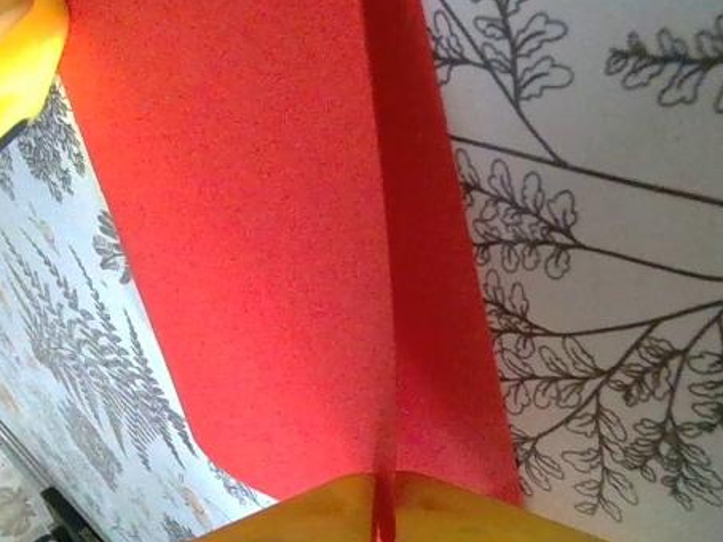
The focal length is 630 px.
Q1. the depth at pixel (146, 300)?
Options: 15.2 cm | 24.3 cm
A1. 15.2 cm

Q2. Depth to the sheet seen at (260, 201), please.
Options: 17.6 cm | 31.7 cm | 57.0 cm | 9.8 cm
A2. 9.8 cm

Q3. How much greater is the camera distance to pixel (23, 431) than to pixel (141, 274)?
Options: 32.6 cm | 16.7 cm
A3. 32.6 cm

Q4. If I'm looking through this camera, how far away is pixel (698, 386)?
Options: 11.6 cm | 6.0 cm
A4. 6.0 cm

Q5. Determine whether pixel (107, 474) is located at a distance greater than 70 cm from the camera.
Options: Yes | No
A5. No

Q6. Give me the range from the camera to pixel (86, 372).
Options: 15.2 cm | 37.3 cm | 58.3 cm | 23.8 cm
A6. 23.8 cm

